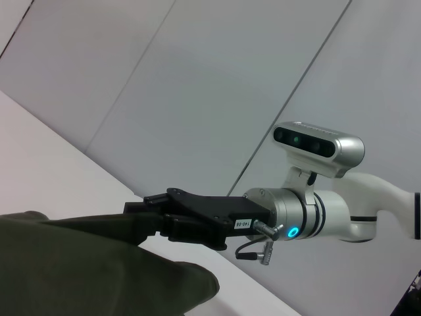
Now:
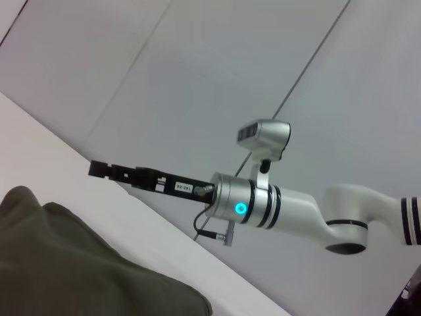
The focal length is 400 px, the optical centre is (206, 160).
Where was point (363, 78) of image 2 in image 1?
[368, 74]
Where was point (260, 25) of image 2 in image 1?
[264, 23]
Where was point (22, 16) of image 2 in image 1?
[26, 19]
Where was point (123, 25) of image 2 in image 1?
[127, 25]
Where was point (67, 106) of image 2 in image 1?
[73, 107]
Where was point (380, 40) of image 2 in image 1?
[385, 36]
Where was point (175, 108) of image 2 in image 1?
[180, 108]
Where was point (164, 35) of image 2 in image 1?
[168, 35]
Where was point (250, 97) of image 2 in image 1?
[254, 96]
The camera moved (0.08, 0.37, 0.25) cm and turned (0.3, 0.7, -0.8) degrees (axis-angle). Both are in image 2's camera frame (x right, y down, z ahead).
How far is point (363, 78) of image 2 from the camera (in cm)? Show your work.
Match in image 1: (368, 74)
Lens distortion: small
Corrected for the turn = (368, 74) rotated by (-0.3, -0.7, 0.8) degrees = (363, 79)
Parallax in y = 79 − 78 = 1 px, too small to triangulate
Depth by eye ≈ 84.0 cm
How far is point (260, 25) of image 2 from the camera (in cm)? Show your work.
Match in image 1: (264, 23)
Lens distortion: small
Corrected for the turn = (264, 23) rotated by (-0.3, -0.7, 0.8) degrees = (261, 26)
Parallax in x = 261 − 260 = 1 px, too small to triangulate
Depth by eye ≈ 92.2 cm
